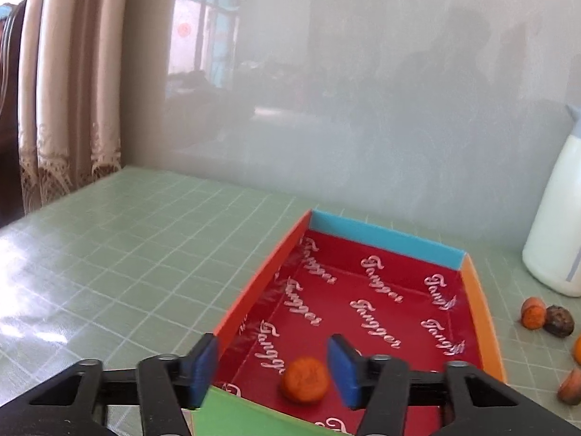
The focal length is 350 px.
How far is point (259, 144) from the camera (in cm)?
56.8
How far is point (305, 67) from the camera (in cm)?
49.2
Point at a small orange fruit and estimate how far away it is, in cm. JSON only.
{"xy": [305, 379], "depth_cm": 20.5}
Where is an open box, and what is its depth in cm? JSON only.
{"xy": [373, 303], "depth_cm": 32.0}
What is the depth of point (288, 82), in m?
0.51
